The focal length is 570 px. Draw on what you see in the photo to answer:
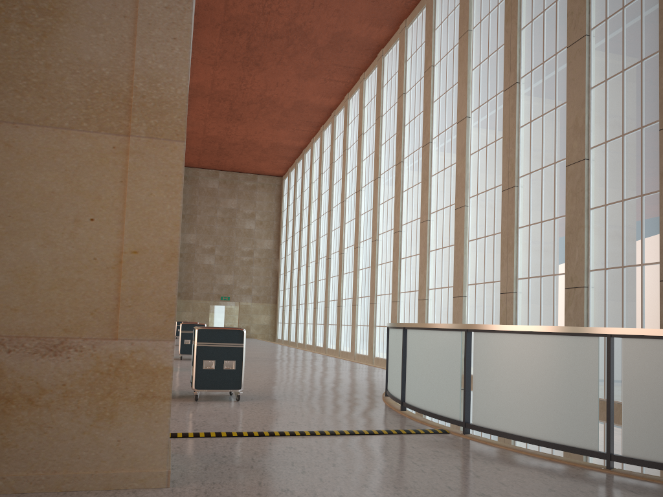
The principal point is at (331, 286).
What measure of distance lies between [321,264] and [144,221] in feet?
124

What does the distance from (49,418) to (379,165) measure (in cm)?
2810

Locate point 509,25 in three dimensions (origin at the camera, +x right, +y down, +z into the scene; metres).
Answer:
(6.11, -8.95, 19.68)

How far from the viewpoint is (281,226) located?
6057cm

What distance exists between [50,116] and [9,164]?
611 mm

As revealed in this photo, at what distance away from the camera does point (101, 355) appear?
18.5 ft

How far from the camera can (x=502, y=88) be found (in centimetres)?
2014

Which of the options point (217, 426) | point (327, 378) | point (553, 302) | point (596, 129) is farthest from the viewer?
point (327, 378)

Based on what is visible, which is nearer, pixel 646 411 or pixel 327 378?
pixel 646 411

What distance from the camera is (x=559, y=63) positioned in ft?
56.4

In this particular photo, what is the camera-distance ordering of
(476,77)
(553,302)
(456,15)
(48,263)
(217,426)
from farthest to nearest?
(456,15), (476,77), (553,302), (217,426), (48,263)

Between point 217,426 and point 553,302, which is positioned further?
point 553,302

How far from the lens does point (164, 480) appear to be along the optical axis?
5698 millimetres

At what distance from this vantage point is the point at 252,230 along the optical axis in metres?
60.4

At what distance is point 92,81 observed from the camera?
228 inches

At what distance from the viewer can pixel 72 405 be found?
5.54m

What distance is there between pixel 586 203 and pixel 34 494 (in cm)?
1469

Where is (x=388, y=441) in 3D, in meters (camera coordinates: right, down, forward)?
(0.84, 2.28, 8.40)

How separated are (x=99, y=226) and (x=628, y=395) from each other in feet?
20.9

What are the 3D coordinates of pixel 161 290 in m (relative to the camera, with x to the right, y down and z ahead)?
(-1.73, 0.04, 5.82)

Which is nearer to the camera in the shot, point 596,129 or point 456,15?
point 596,129

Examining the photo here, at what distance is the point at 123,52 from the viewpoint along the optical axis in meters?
5.88

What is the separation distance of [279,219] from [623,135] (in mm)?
48635
